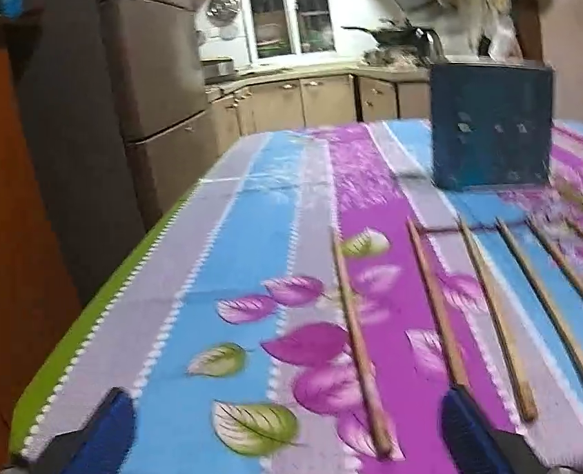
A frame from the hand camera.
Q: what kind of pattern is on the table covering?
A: it has colored stripes with leaf shapes printed over them.
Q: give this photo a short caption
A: thin wooden sticks and a dark blue container sit on a colorful tabletop in a kitchen.
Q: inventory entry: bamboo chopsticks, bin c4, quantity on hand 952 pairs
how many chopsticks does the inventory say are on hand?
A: 952 pairs
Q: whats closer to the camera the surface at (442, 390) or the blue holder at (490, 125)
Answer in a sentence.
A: The surface at (442, 390) is nearer the lens.
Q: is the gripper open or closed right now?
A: it's open, with its two fingers spread well apart.
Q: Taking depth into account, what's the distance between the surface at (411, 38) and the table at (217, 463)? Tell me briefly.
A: About 94 in apart.
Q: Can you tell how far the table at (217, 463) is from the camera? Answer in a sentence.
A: It's 7 in away.
